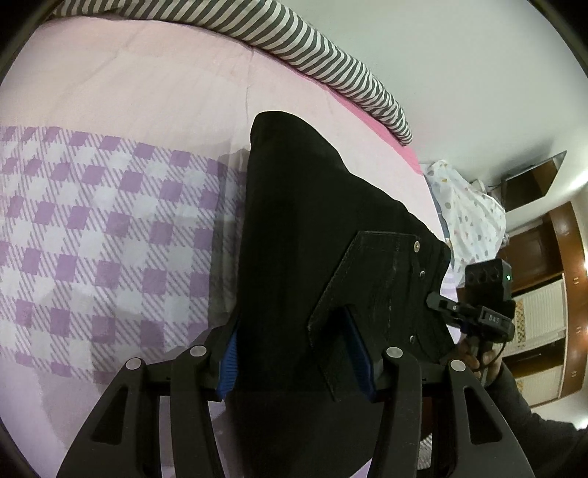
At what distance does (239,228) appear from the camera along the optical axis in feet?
0.49

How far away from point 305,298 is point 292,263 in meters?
0.02

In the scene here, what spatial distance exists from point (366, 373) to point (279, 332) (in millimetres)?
46

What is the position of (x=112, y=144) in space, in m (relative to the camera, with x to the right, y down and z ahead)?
(-0.119, -0.068, 0.100)

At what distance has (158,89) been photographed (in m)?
0.13

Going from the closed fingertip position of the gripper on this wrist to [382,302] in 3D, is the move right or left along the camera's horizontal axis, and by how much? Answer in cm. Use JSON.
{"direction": "right", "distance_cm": 6.2}

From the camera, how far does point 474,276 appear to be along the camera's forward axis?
190mm

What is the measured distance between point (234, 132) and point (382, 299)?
0.18 m

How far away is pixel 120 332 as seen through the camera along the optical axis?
0.271ft

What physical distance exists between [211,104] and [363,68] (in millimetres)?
345

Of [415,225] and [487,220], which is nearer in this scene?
[415,225]

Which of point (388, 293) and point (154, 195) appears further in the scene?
point (388, 293)

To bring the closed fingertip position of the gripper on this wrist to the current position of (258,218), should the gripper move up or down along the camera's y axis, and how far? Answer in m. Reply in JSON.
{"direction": "up", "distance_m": 0.049}

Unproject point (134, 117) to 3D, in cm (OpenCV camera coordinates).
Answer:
(-11.6, -9.5, 11.2)

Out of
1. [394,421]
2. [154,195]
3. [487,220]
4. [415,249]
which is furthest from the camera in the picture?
[487,220]

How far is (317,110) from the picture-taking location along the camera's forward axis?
27.2 cm

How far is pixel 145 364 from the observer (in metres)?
0.06

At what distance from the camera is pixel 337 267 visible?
12.2cm

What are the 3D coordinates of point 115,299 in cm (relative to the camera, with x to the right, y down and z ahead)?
(-9.1, 2.6, 8.6)

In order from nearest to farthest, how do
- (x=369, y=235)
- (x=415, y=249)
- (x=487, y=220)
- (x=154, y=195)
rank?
(x=154, y=195), (x=369, y=235), (x=415, y=249), (x=487, y=220)

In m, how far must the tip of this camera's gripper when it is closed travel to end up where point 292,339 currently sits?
0.03

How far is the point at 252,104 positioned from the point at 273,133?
0.10m

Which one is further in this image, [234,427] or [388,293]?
[388,293]

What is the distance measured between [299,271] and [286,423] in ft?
0.28

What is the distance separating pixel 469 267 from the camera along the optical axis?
0.650 feet

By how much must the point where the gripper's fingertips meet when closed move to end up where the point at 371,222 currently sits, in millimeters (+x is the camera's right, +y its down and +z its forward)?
(51, -51, 11)

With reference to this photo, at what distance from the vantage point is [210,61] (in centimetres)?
17.0
